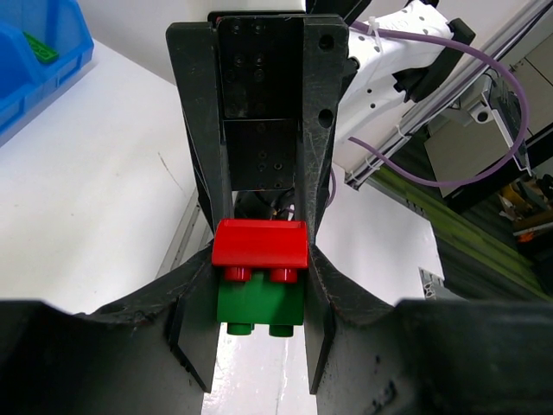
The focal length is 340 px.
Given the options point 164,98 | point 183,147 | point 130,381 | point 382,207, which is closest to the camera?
point 130,381

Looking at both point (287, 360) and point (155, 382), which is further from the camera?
point (287, 360)

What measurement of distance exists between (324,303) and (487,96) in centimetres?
73.1

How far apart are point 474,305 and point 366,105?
1.591ft

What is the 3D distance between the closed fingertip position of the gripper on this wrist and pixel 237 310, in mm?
34

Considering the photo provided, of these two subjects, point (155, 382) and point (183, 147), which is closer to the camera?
point (155, 382)

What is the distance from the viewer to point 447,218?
3339 millimetres

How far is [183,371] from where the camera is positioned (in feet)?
0.278

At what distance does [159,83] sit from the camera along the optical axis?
2.357 feet

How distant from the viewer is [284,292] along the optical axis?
12.3 centimetres

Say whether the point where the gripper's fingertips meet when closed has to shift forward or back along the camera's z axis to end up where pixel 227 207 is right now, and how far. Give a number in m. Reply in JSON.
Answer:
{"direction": "forward", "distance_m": 0.019}

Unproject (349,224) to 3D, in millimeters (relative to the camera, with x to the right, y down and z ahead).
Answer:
(171, 32, 794)

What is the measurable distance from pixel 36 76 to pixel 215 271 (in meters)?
0.517

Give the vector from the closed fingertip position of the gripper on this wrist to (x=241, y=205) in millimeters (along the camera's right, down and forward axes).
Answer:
(-55, -26, 449)

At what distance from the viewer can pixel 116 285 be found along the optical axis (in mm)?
437

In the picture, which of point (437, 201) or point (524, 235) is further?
point (524, 235)

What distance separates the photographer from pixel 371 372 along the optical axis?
53 millimetres

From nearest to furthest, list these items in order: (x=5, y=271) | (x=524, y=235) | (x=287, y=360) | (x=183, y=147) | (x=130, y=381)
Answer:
(x=130, y=381) → (x=5, y=271) → (x=287, y=360) → (x=183, y=147) → (x=524, y=235)

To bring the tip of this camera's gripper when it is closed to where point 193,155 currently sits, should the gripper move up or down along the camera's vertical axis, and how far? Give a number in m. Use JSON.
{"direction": "up", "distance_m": 0.043}

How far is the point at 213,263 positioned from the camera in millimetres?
119

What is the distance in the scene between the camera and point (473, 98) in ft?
2.433

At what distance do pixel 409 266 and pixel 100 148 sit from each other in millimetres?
710

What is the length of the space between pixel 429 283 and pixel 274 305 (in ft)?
2.638

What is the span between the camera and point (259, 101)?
0.596 ft

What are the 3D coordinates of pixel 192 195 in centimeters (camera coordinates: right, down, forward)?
(-14.7, -2.6, 59.5)

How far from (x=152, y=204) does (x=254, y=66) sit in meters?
0.417

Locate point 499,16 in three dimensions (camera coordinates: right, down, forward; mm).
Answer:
(391, -339, 588)
